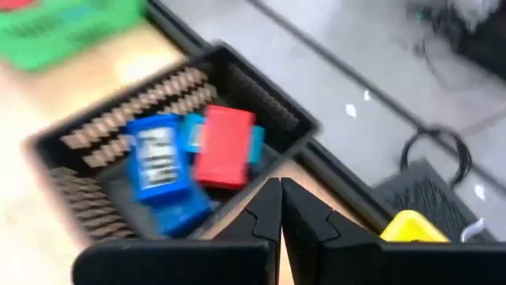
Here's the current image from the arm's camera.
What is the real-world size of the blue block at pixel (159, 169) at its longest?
Approx. 2.5 in
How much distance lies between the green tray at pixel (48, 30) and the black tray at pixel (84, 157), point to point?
Approx. 5.3 in
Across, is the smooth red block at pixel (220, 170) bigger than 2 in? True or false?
False
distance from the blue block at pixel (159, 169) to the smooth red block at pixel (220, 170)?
Approx. 1.6 in
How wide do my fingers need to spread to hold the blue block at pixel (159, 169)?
Approx. 1.4 in
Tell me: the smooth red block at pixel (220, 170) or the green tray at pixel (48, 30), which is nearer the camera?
The smooth red block
